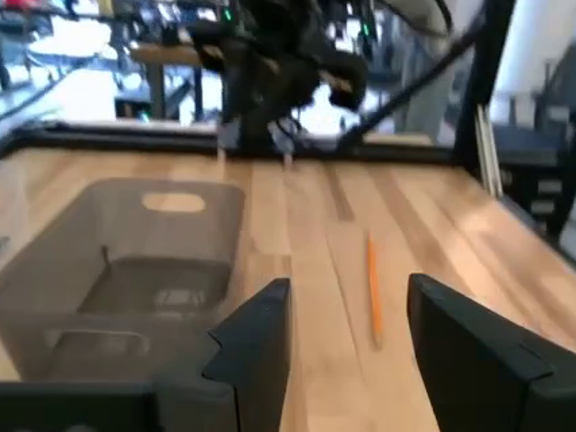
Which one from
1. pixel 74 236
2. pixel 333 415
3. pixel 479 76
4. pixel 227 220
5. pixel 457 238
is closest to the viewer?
pixel 333 415

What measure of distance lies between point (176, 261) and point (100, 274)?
0.070 m

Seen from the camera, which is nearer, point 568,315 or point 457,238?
point 568,315

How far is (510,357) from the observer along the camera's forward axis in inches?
2.49

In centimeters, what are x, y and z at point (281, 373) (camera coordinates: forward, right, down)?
(8.7, -0.1, 3.2)

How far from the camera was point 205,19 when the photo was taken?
465 mm

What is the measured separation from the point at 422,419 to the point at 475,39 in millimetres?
587

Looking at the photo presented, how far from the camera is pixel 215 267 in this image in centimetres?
43.4

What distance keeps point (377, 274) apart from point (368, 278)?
0.039 feet

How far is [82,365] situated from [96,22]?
11.222ft

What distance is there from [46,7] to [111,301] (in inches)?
133.72

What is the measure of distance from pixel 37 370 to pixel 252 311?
0.252 m

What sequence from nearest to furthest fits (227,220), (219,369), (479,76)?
(219,369), (227,220), (479,76)

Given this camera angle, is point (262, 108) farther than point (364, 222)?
No

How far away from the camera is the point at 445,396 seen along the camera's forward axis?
82mm

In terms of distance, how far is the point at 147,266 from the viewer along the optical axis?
1.409 ft

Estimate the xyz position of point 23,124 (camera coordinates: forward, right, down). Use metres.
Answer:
(0.718, -0.425, -0.146)

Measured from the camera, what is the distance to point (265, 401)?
0.072 meters

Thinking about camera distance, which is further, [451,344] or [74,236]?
[74,236]

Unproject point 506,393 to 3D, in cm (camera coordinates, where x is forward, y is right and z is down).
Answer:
(6.2, 3.2, 2.6)

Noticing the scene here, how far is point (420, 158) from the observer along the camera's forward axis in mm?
762

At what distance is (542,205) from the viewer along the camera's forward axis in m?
0.660

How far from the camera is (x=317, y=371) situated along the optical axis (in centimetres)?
32.1
